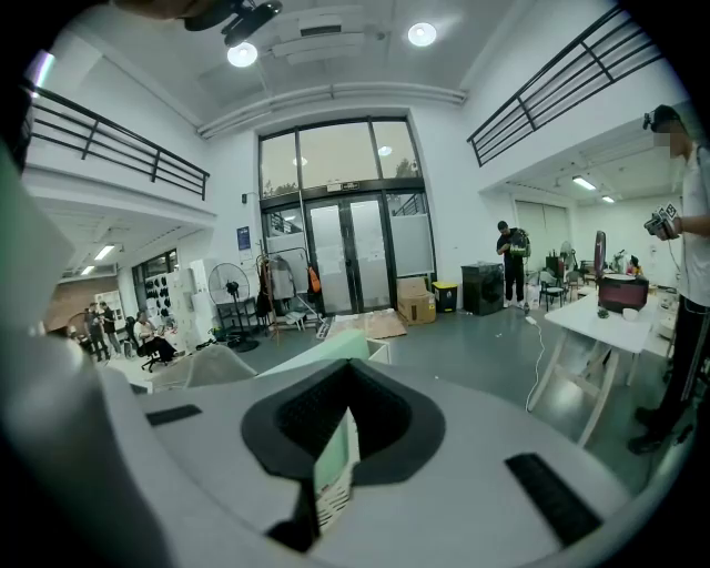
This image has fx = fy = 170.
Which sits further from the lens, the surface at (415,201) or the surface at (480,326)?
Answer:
The surface at (415,201).
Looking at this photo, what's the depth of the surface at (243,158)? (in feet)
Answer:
8.6 feet.
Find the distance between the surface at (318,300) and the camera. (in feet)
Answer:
10.5 feet.
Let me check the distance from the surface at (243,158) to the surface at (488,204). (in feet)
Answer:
16.8 feet.
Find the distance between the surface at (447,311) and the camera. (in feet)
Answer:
8.9 feet.
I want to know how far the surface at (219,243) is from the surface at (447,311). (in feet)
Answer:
14.9 feet.
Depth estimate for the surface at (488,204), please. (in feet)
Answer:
9.0 feet.
